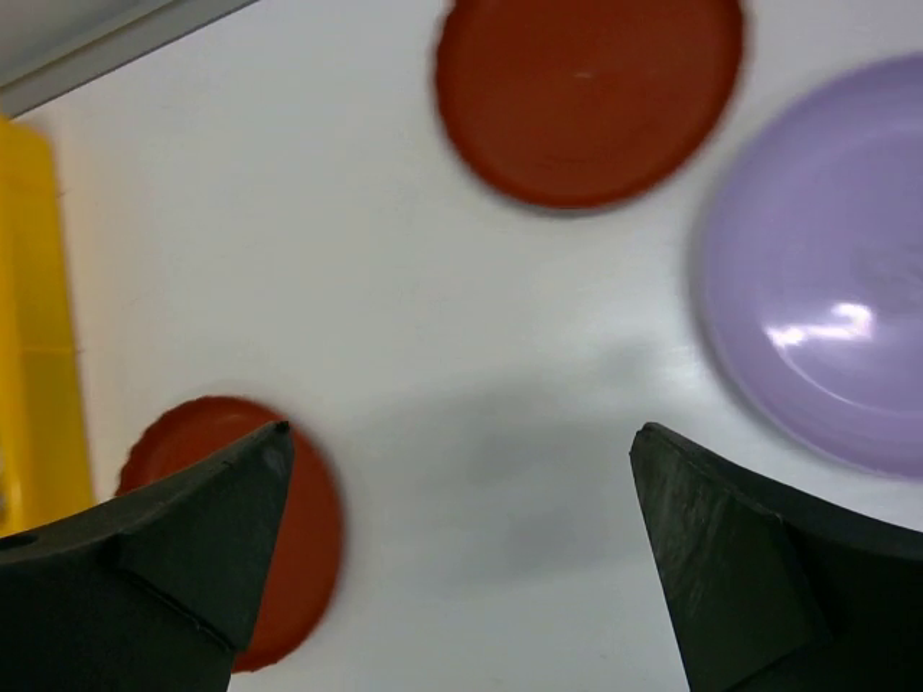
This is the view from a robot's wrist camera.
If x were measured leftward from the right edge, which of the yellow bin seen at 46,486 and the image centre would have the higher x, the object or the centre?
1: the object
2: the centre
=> 1
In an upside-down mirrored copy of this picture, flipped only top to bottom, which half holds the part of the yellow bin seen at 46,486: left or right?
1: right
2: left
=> 2
